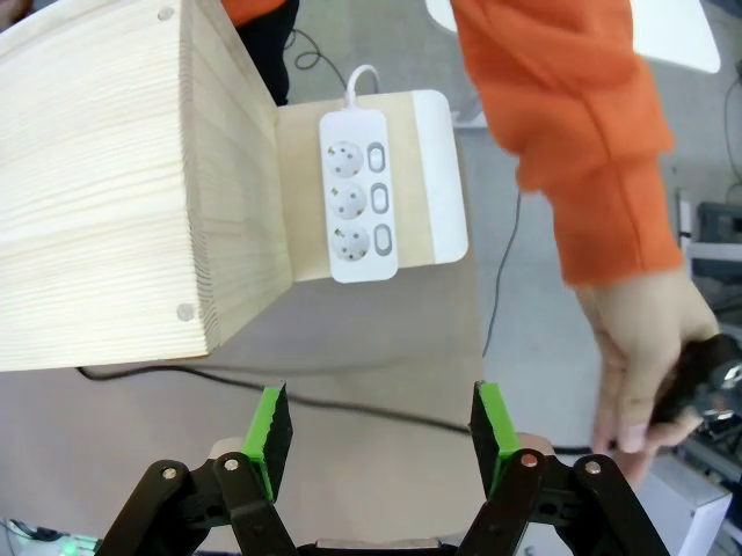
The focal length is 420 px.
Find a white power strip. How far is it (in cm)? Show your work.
Location: (354, 139)
Edges: (324, 190), (391, 184)
Apparent span = sqrt((391 - 324)**2 + (190 - 184)**2) = 67 px
Actual span ~ 6.7 cm
Depth = focal length * actual span / apparent span = 420 * 6.7 / 67 = 42.0 cm
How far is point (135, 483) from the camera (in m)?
0.52
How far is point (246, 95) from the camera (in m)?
0.29
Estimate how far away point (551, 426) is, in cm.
152.7
